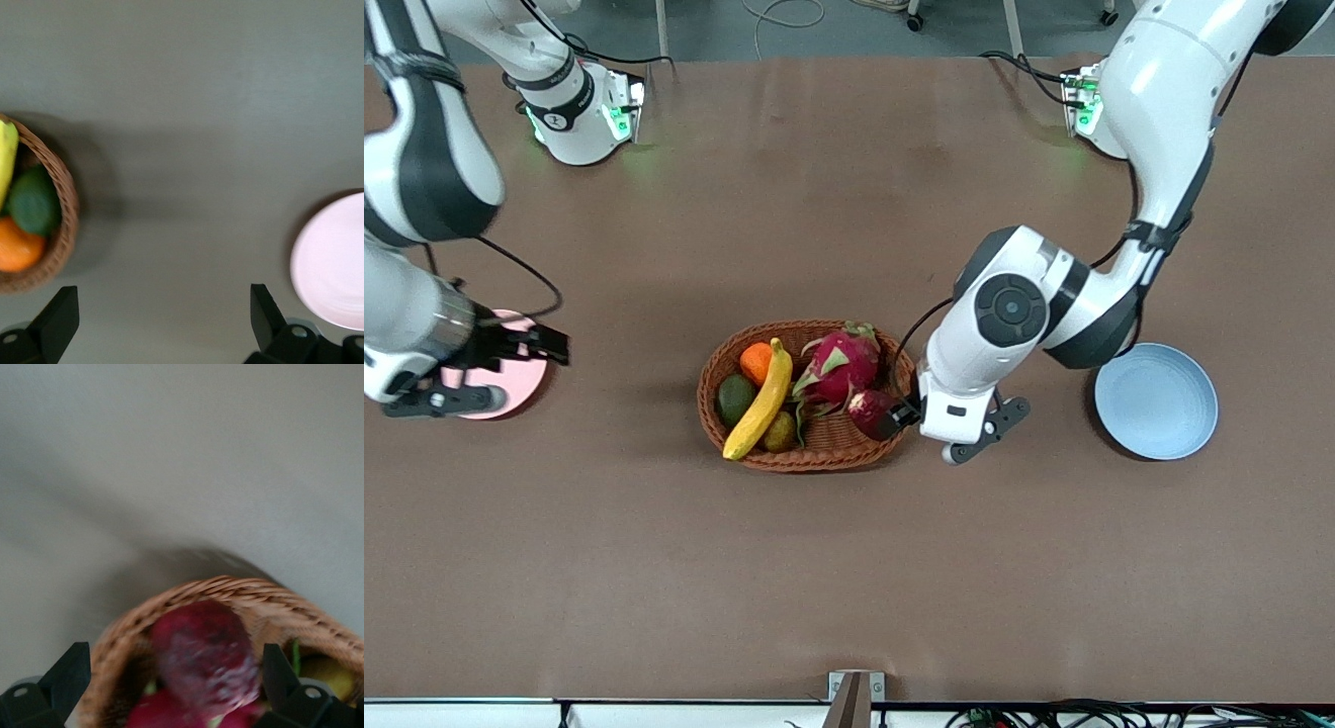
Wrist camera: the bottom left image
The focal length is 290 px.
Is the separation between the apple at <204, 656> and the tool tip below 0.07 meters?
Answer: yes
